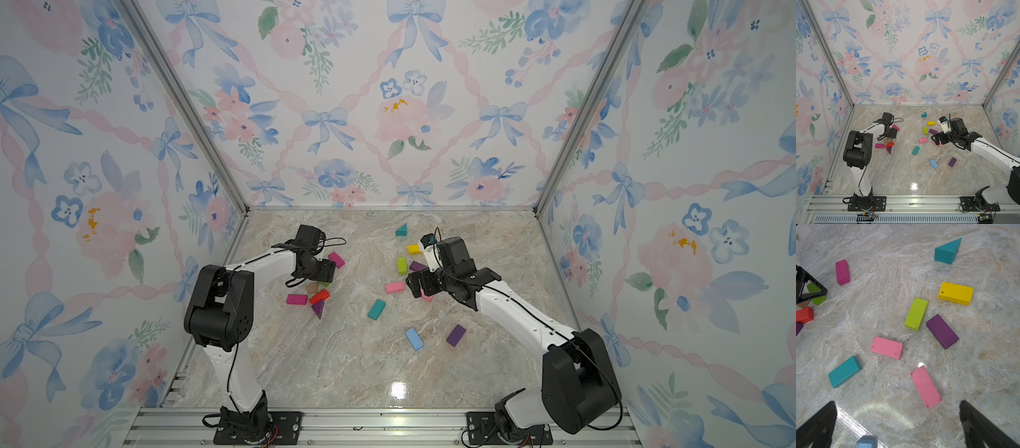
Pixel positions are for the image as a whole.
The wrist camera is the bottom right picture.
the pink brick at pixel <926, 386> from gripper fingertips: 5.0 in
